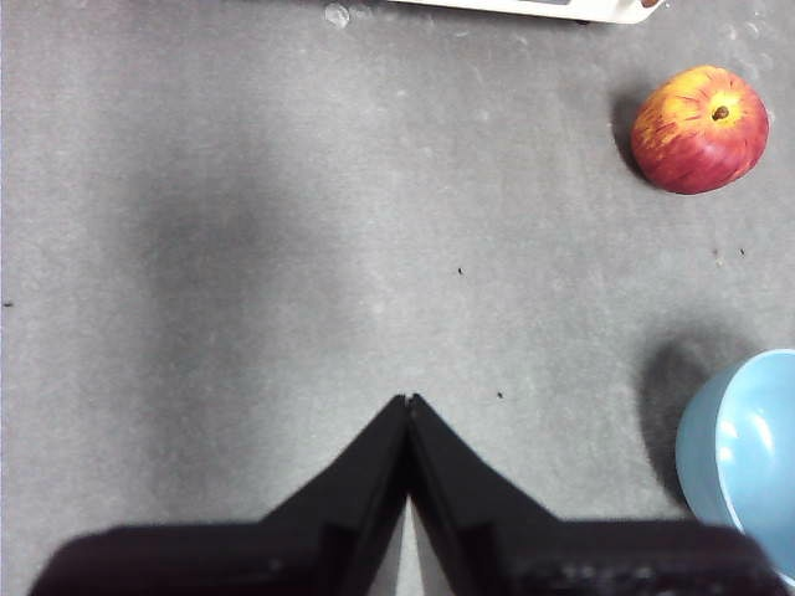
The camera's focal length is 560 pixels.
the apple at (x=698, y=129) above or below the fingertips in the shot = Above.
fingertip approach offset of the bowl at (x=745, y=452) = 18.2 cm.
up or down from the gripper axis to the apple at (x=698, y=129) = Up.
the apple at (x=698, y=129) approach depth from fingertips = 24.3 cm.
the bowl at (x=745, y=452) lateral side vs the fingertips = Right.
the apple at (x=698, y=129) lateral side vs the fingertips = Right.
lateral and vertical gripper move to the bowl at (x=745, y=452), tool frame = Right 20.3 cm / down 13.5 cm.
